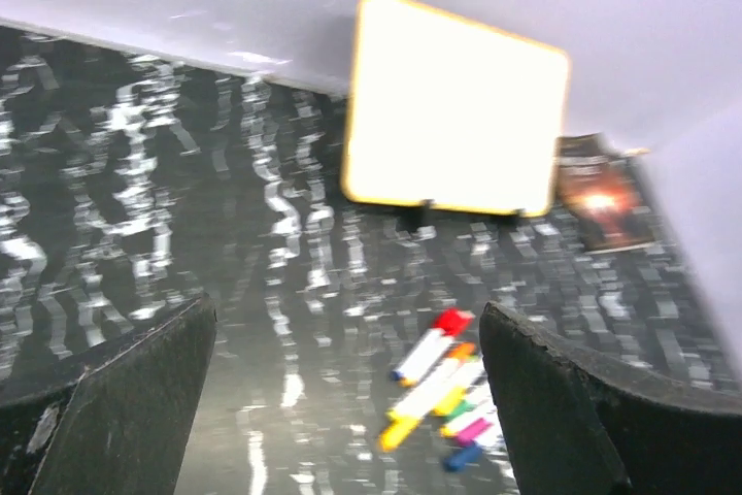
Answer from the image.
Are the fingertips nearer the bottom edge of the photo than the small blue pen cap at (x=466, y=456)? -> no
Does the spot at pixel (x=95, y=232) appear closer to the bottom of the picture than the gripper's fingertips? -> no
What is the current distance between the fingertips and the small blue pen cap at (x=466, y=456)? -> 13 inches
